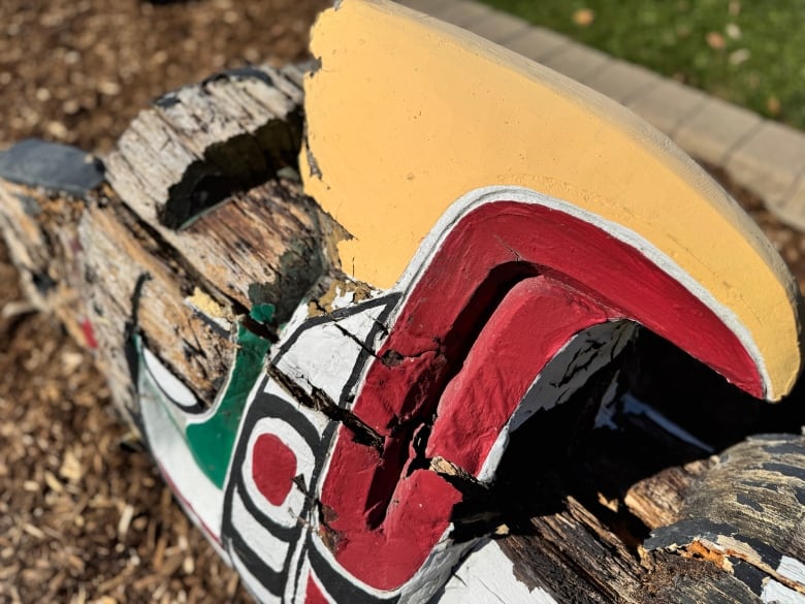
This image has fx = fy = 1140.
**Question:** From the camera, how far is the red painted mouth? Roughly is fine. Tell me briefly.
**Answer:** Approximately 1.4 m.

**Question:** What is the Euclidean distance between the paving stone at pixel [715, 130] and the red painted mouth at pixel [488, 366]? Roughly is fine. Tell me briefly.
**Answer:** Looks like 1.7 m.

